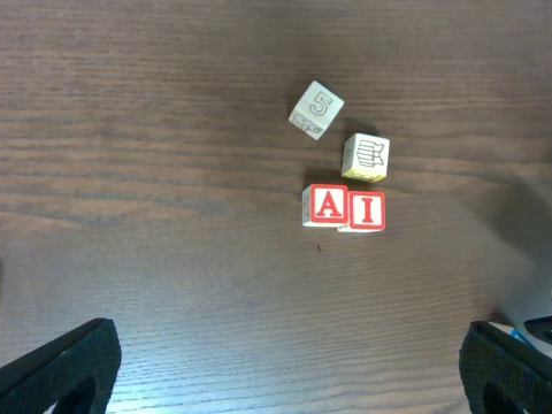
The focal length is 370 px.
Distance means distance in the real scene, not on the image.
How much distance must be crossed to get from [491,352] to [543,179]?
35.0cm

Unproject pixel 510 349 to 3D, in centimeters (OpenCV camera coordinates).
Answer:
(4.8, 2.9, 7.5)

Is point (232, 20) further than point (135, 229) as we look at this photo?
Yes

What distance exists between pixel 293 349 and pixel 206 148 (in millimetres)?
175

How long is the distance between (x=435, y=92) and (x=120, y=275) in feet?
1.036

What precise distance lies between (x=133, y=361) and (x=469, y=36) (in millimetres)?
416

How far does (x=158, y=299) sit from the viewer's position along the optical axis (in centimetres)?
28.6

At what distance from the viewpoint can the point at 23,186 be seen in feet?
0.921

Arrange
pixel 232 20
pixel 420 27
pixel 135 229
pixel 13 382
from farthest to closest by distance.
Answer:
pixel 420 27
pixel 232 20
pixel 135 229
pixel 13 382

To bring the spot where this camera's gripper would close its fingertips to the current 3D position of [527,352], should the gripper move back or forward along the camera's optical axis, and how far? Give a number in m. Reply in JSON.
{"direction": "back", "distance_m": 0.023}

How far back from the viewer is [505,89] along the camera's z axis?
14.08 inches

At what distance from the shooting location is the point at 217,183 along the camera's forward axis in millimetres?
303

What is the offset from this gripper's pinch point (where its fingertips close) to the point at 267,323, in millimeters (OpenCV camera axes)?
(-9, 59, 201)

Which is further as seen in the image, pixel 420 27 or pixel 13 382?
pixel 420 27

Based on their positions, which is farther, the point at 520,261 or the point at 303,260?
the point at 520,261

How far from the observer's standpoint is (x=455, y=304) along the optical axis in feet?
1.059

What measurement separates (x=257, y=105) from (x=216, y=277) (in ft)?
0.479

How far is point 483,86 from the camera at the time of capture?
35.4cm

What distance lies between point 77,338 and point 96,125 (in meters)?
0.251

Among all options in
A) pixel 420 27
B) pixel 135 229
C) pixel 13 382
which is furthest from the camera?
pixel 420 27

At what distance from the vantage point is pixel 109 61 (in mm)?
302

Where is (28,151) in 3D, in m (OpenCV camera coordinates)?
(-0.186, -0.042, 0.284)

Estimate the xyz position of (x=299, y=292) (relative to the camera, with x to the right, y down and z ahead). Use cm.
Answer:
(1.9, 7.0, 30.3)

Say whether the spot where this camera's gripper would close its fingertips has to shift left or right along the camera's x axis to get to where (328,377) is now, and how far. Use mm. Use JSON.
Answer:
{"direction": "right", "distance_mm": 40}

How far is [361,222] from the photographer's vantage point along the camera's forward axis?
286 mm

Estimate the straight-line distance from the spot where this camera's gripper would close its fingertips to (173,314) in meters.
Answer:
0.212

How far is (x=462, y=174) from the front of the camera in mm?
339
